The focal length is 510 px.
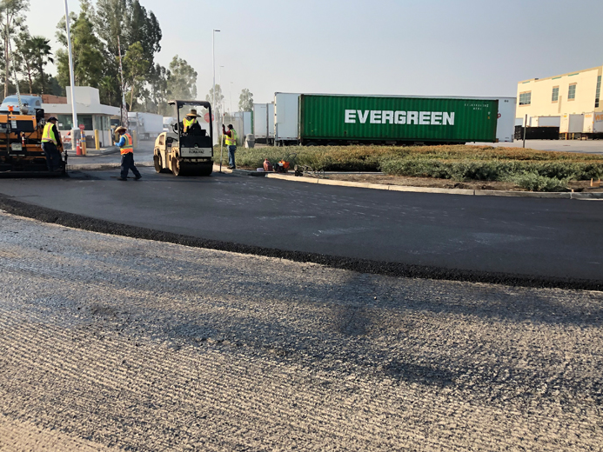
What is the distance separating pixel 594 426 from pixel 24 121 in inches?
670

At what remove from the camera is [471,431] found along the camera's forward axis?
9.29 feet

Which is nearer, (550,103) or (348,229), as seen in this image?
(348,229)

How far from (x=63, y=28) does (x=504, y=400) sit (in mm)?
67250

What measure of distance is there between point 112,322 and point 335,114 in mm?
29903

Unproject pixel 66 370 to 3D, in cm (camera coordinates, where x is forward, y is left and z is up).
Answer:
(347, 161, -99)

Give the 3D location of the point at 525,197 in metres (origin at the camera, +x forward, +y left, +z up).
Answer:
(13.22, -5.81, 0.73)

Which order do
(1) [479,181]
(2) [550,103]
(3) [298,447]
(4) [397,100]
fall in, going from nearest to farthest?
(3) [298,447] < (1) [479,181] < (4) [397,100] < (2) [550,103]

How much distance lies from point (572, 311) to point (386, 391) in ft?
8.31

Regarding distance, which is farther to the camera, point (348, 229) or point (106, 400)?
point (348, 229)

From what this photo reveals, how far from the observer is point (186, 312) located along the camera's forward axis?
4.56m

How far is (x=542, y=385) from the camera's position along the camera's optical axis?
335cm

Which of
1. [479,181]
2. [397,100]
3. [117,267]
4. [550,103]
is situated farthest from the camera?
[550,103]

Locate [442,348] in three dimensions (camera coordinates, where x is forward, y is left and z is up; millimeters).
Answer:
(3903, -1079, -936)

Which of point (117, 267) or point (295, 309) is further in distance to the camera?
point (117, 267)

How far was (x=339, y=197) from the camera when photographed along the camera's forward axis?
12.7m

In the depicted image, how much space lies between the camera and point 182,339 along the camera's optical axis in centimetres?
398

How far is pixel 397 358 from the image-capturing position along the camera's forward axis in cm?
371

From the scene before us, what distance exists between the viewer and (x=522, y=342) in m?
4.04

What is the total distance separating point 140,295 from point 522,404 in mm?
3518

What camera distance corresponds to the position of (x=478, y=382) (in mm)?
3367

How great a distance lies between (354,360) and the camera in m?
3.67

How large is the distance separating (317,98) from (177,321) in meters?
29.8
